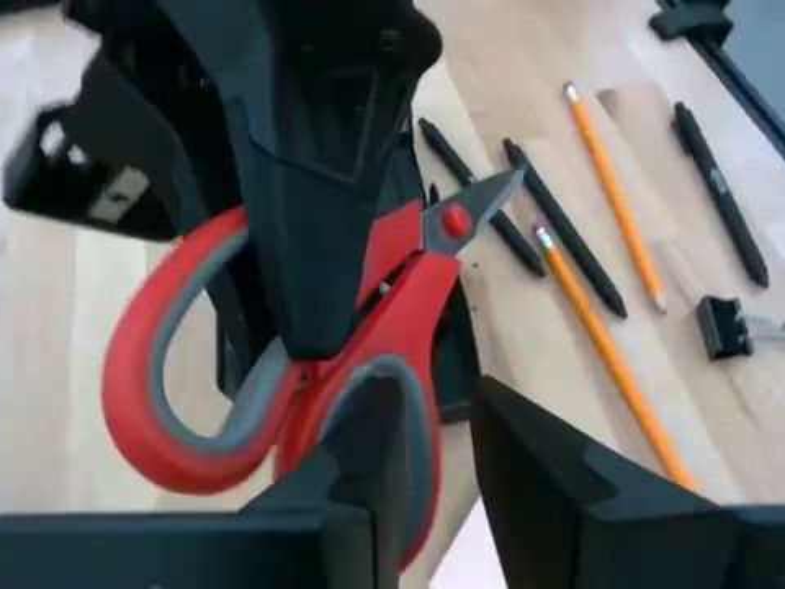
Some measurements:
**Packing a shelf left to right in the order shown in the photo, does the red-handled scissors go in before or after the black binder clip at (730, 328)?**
before

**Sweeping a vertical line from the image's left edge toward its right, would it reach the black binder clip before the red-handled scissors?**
no

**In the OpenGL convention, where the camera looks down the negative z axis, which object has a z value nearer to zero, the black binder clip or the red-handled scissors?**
the red-handled scissors

